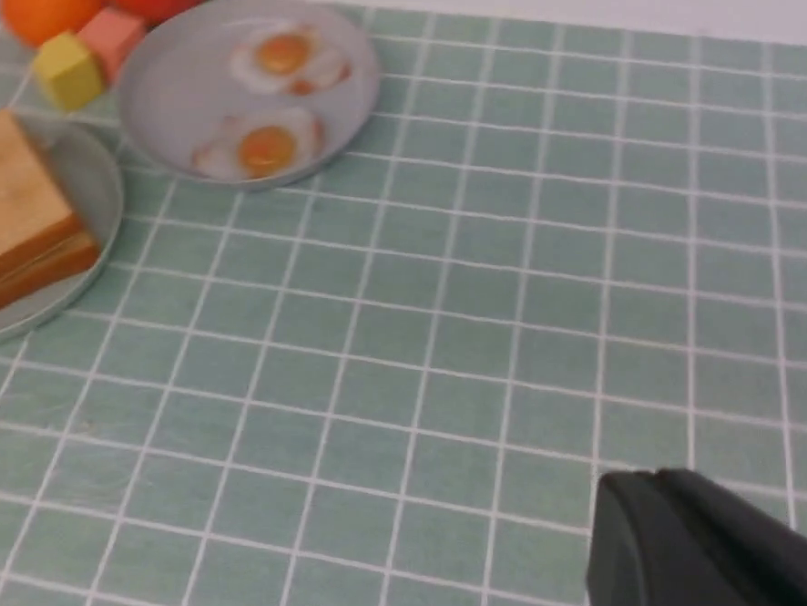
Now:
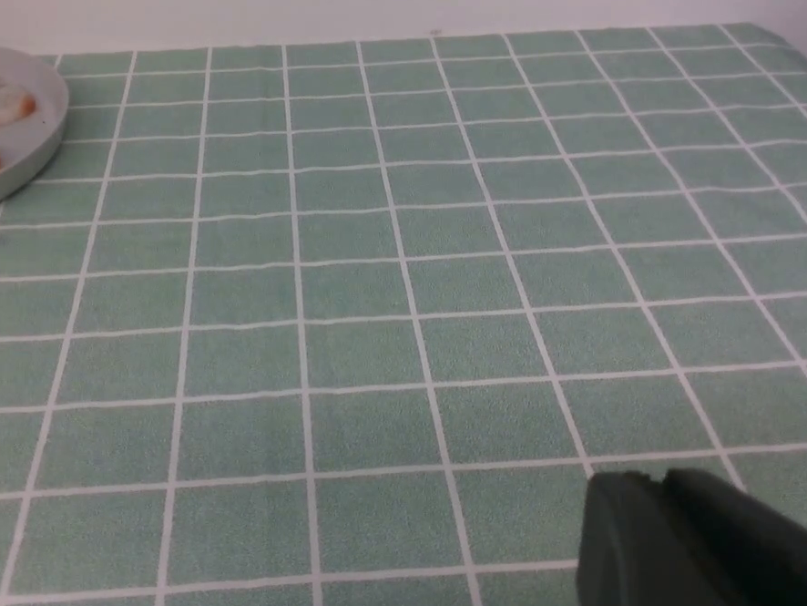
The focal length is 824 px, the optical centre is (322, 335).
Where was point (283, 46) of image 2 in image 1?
[560, 26]
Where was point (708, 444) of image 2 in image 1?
[781, 492]
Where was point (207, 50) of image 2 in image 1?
[493, 21]
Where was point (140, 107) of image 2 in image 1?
[429, 82]
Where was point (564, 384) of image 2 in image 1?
[695, 420]
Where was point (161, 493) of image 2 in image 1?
[407, 435]
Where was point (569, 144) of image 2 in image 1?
[781, 192]
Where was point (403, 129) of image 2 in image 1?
[642, 145]
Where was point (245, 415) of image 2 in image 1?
[467, 392]
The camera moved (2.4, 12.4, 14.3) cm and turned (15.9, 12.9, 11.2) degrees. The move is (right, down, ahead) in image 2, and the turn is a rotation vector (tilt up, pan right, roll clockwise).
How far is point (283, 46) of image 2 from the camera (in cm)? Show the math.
In image 1: (560, 26)
Lens distortion: small
With the camera's turn undone = (560, 26) rotated by (-15.9, -12.9, -11.2) degrees = (323, 254)
Shift in y = 254 - 46 = 208 px
Pixels from centre = 254 - 335 = -81 px
Depth = (focal length × move down - pixels from centre × move ahead) / shift = (824 × 12.4 - (-81) × 14.3) / 208 = (10217.6 - (-1158.3)) / 208 = 11375.9 / 208 = 54.7 cm
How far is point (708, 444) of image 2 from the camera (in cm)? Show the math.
In image 1: (781, 492)
Lens distortion: small
With the camera's turn undone = (781, 492) rotated by (-15.9, -12.9, -11.2) degrees = (629, 642)
Shift in y = 642 - 444 = 198 px
Pixels from centre = 642 - 335 = 307 px
Depth = (focal length × move down - pixels from centre × move ahead) / shift = (824 × 12.4 - 307 × 14.3) / 198 = (10217.6 - 4390.1) / 198 = 5827.5 / 198 = 29.4 cm
